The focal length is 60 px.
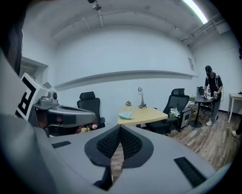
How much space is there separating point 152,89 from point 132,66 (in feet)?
2.467

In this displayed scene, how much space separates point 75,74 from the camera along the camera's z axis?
108.2 cm

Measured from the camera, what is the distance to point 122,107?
1333 millimetres

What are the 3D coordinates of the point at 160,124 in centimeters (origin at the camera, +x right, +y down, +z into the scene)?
(71.6, 50.4, 85.6)

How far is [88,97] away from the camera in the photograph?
118.6 cm

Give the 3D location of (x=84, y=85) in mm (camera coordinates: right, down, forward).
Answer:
(-884, -288, 1259)

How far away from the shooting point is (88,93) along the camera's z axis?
3.943 feet

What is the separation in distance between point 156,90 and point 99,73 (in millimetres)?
1459

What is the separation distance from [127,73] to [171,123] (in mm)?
1277

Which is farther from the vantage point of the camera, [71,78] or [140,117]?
[71,78]

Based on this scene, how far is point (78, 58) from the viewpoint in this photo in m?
1.056

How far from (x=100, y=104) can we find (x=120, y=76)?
2.624ft

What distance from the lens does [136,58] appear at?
3.715ft

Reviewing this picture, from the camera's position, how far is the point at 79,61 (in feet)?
3.496

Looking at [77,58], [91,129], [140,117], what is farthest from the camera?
[77,58]

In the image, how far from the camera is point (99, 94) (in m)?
1.292

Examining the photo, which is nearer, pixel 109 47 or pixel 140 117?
pixel 140 117
